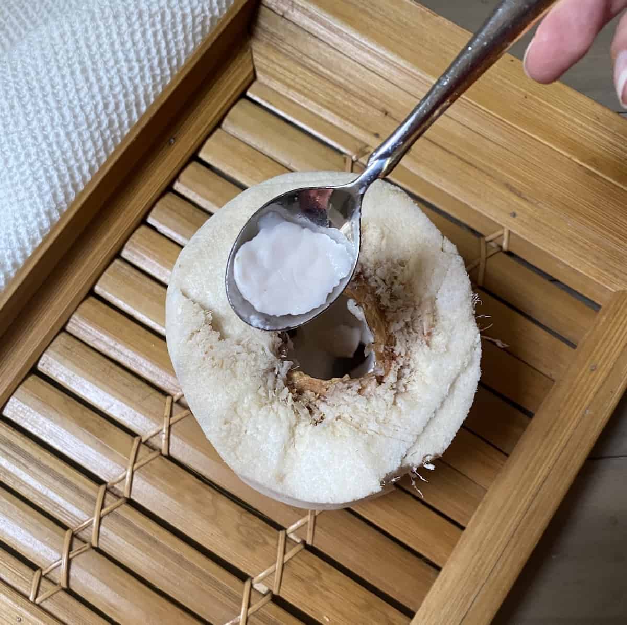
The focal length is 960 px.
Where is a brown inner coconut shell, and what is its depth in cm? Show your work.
Location: (377, 346)
Opposite edges: (318, 395), (381, 307)
Size in pixels = sqrt((381 - 318)^2 + (395 - 307)^2) = 108 px
Real size ≈ 4.1 cm
Distance from the camera = focal length * real size / size in pixels = 960 * 4.1 / 108 = 36.4 cm
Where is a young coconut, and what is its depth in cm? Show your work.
Location: (331, 408)
Opposite edges: (188, 400), (471, 313)
Size in pixels = sqrt((471 - 188)^2 + (400 - 313)^2) = 296 px
Real size ≈ 11.0 cm
Distance from the camera = focal length * real size / size in pixels = 960 * 11.0 / 296 = 35.7 cm
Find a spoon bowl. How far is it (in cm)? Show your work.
Location: (319, 216)
Opposite edges: (242, 320), (358, 178)
Size in pixels = sqrt((358 - 242)^2 + (320 - 178)^2) = 183 px
Real size ≈ 6.7 cm
Distance from the camera = focal length * real size / size in pixels = 960 * 6.7 / 183 = 35.1 cm
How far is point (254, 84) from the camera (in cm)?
44.0
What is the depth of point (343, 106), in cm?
43.3
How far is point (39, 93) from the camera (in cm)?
40.7
